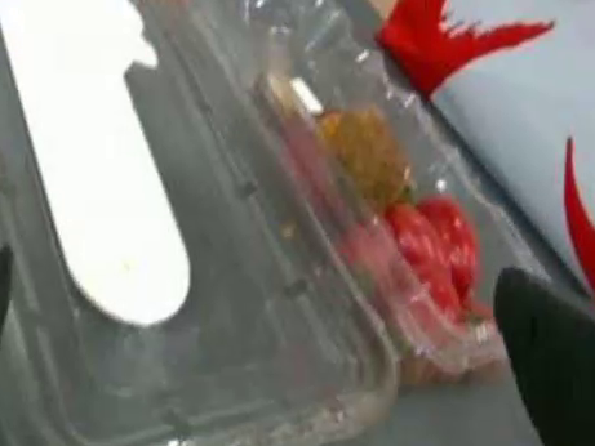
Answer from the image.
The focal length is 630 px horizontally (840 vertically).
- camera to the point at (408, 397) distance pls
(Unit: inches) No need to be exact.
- approx. 8 inches
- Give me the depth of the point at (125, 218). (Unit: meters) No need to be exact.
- approx. 0.17 meters
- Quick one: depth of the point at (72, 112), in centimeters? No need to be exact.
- approx. 19 centimeters
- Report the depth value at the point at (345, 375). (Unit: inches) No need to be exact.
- approx. 8 inches
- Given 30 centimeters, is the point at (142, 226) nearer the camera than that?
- yep
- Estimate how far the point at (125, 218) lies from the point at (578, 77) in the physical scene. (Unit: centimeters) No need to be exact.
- approx. 27 centimeters
